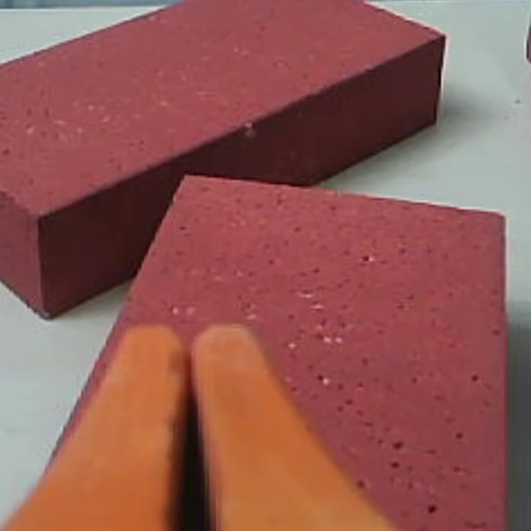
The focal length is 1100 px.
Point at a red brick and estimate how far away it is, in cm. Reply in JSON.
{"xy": [372, 300], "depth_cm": 36.0}
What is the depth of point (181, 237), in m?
0.393
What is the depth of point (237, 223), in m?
0.399
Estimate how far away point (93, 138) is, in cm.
45.6
